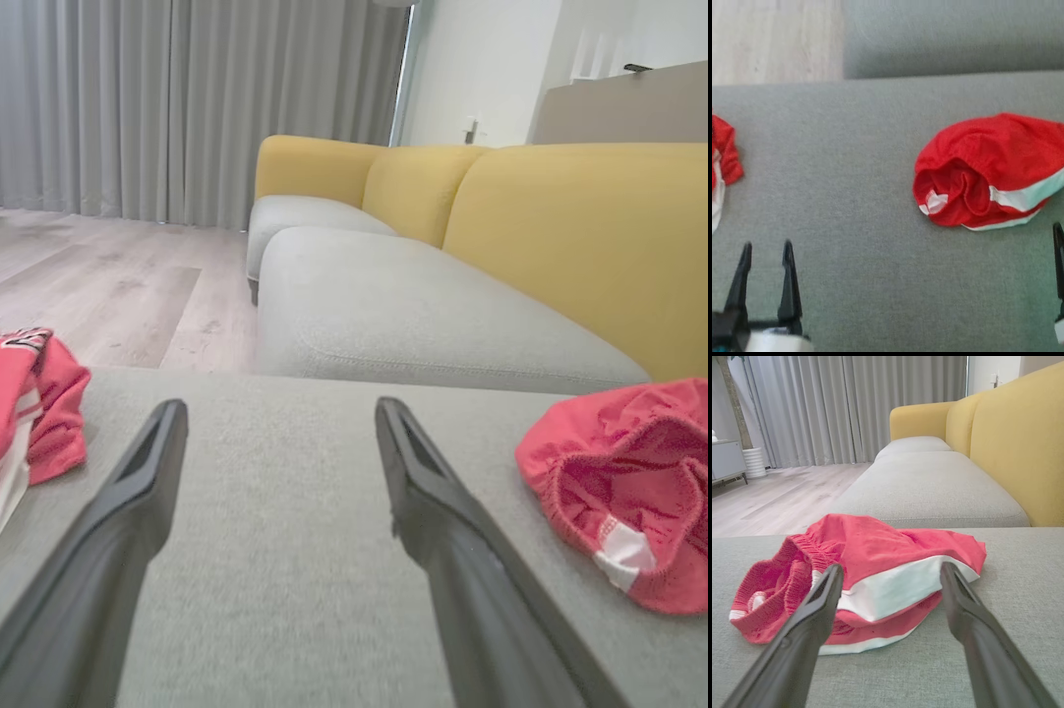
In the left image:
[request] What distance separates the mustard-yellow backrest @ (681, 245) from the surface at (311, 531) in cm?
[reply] about 81.9 cm
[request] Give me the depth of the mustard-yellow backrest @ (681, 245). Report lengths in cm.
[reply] about 82.3 cm
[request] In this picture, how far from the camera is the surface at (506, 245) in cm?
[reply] about 132.5 cm
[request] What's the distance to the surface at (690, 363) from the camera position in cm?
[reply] about 77.8 cm
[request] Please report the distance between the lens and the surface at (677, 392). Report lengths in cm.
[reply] about 31.0 cm
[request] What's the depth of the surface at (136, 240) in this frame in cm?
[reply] about 270.6 cm
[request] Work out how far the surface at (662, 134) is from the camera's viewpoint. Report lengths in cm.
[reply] about 130.9 cm
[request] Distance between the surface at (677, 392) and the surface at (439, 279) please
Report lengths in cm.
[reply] about 70.5 cm
